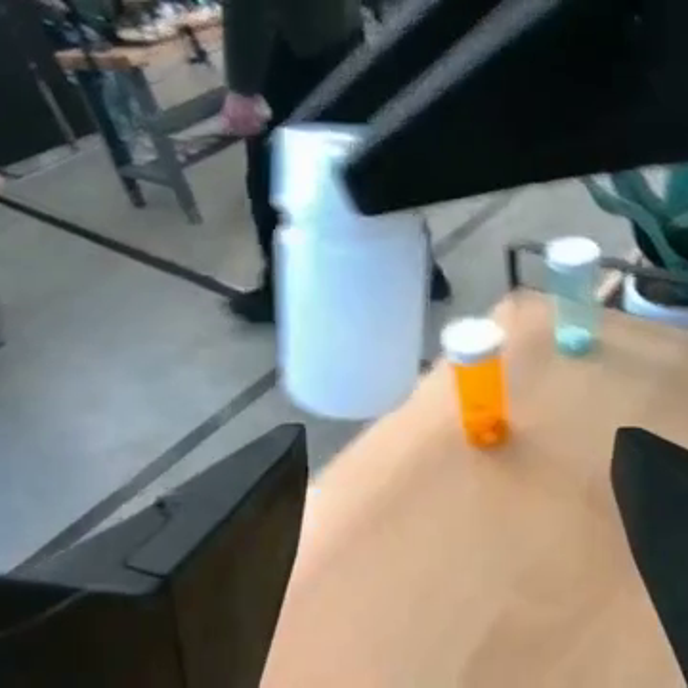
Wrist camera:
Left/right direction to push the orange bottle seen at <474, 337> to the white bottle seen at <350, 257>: left.
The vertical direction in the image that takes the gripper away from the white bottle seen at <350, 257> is down.
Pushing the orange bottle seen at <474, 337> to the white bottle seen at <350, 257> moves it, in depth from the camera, closer
